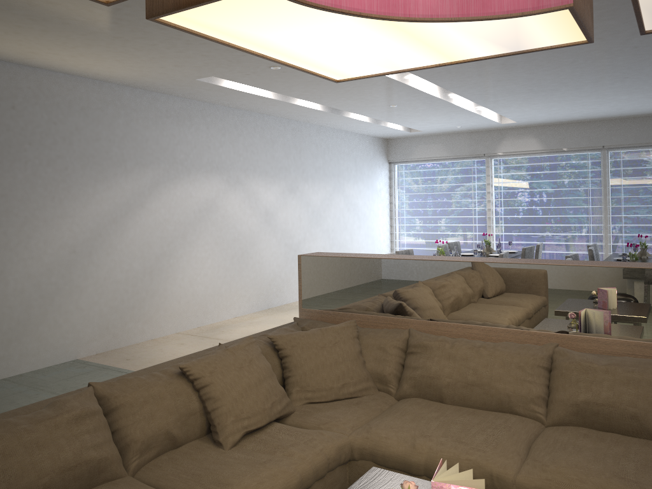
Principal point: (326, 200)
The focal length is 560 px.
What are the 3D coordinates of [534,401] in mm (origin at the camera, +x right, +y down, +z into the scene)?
(869, 838, 2345)

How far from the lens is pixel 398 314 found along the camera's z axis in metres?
3.06

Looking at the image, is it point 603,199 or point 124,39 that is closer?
point 124,39

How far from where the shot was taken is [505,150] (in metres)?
9.11

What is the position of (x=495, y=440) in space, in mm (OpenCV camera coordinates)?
(641, 907, 2127)

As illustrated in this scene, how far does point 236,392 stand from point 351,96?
4.42 m

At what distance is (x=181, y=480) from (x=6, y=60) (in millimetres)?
3861

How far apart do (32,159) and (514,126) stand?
6.90 meters

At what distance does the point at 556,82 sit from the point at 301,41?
4376 millimetres

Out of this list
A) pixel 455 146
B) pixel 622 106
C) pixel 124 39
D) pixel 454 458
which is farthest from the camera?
pixel 455 146

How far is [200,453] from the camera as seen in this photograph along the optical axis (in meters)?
2.08

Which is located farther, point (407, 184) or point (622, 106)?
point (407, 184)

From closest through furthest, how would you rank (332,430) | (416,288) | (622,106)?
(332,430) → (416,288) → (622,106)

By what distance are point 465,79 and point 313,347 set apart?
3.64 metres

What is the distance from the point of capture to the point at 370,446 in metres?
2.20

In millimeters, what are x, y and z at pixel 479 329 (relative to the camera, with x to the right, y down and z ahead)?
(769, 646, 2814)

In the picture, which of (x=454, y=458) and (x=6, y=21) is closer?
(x=454, y=458)

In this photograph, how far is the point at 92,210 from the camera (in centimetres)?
510

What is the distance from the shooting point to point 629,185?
831 centimetres

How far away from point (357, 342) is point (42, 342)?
319cm

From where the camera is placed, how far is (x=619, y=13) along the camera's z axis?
3.62 meters

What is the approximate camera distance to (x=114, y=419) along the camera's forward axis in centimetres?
200

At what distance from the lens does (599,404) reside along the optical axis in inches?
86.0
